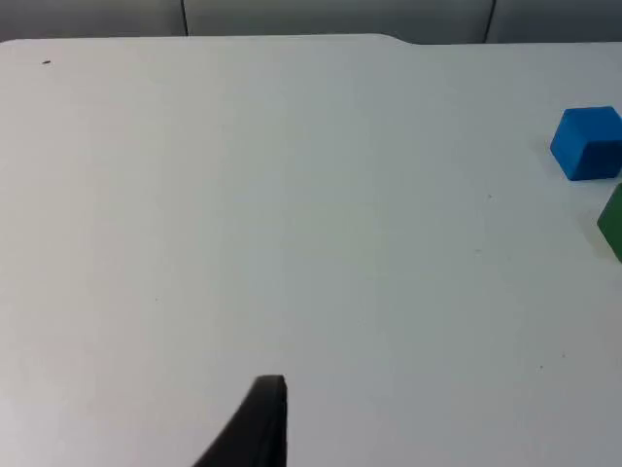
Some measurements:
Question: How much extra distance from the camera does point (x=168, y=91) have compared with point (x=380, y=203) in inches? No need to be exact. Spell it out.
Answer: five inches

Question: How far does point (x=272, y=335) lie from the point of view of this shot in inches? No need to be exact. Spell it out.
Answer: nineteen inches

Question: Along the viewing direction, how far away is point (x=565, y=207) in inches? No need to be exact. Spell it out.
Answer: twenty-two inches

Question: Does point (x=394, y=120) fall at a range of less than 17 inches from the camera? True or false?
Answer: false

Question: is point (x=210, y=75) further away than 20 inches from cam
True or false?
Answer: true

